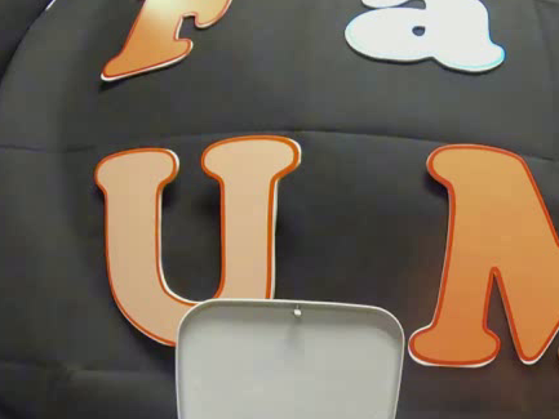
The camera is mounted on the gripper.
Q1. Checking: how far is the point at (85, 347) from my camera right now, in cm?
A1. 57.7 cm

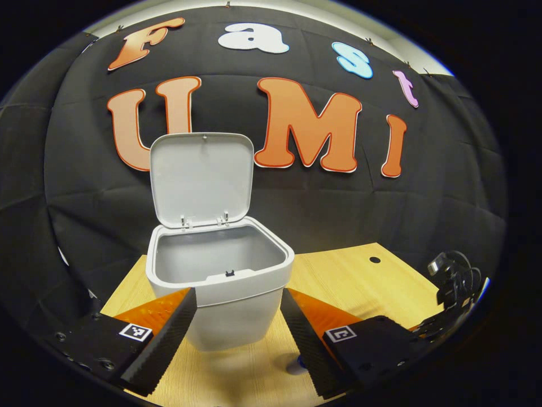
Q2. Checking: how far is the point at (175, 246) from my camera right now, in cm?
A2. 33.9 cm

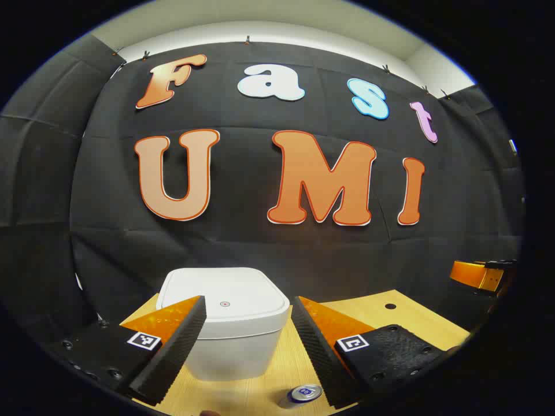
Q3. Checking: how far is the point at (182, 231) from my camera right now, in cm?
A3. 56.4 cm

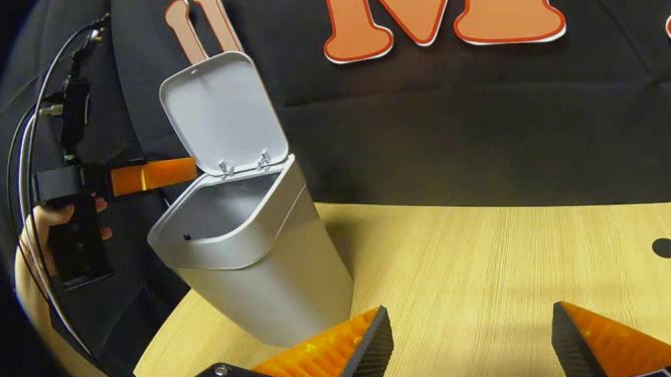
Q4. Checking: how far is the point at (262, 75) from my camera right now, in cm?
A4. 58.1 cm

